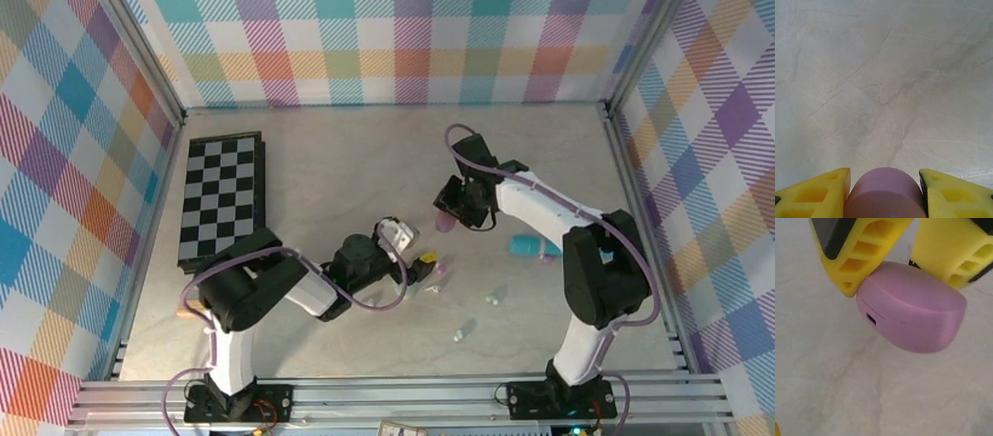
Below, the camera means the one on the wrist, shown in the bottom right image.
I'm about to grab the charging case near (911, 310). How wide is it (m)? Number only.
0.048
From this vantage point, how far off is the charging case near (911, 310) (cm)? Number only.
11.2
